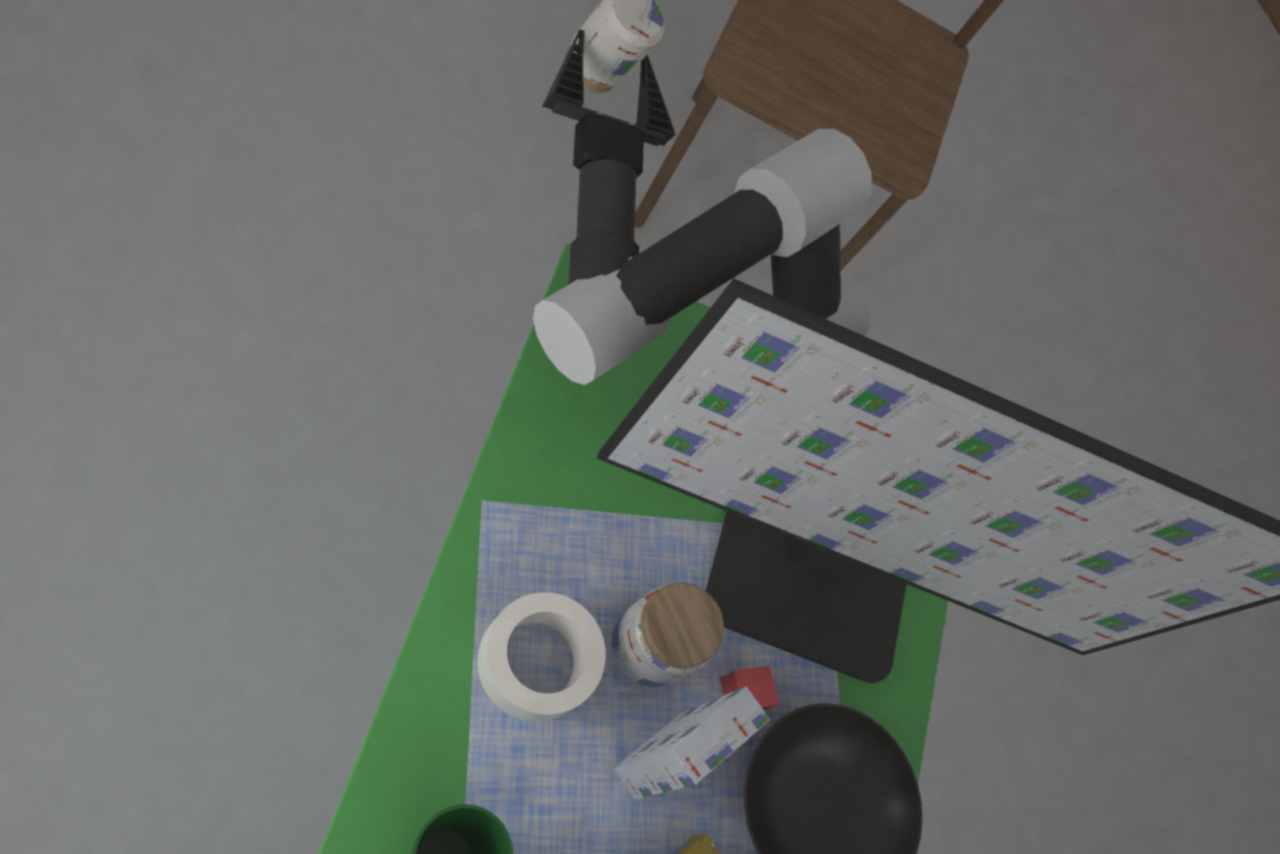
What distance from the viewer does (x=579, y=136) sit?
3.324 feet

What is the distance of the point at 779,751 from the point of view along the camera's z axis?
1.081 meters

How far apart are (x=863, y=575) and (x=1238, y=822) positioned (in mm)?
1478

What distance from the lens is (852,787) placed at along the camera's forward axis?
1100 millimetres

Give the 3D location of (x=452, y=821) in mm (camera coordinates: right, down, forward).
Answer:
(-161, 338, 932)

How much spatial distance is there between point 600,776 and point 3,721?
103.3cm

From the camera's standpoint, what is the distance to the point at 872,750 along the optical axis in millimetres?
1097

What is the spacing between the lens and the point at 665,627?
1.000 m

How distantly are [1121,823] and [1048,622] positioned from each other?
123.6 cm

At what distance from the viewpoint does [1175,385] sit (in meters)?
2.549

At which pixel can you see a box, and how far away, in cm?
(692, 744), 89.9 cm

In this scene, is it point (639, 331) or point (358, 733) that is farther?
point (358, 733)

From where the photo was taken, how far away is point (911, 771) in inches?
42.44

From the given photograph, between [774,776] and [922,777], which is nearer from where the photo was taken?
[774,776]

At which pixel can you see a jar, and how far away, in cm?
(618, 40), 101.6 cm

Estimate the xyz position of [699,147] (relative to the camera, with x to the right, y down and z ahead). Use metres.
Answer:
(0.130, -0.609, 2.372)

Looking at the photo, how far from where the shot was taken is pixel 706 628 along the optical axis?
1012 mm

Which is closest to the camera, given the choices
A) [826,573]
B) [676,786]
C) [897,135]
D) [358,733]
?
[676,786]

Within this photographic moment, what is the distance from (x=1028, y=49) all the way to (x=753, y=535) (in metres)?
2.194
